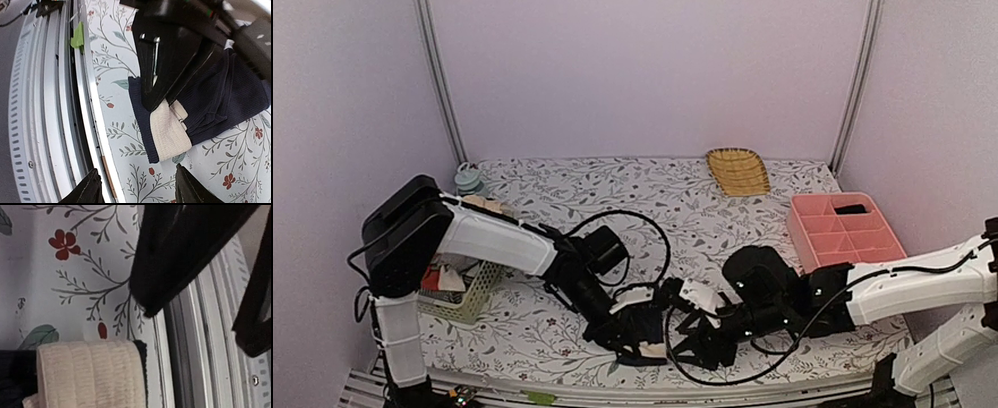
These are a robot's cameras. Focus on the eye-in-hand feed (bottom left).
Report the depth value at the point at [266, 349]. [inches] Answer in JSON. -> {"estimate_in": 4.1}
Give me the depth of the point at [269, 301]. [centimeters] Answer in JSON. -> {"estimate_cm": 11.4}
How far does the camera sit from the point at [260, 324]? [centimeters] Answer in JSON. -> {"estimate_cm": 10.9}
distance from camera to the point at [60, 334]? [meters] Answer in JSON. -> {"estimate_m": 0.117}
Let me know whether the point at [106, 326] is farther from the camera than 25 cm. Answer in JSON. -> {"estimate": false}
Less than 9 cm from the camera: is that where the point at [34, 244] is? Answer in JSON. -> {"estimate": false}
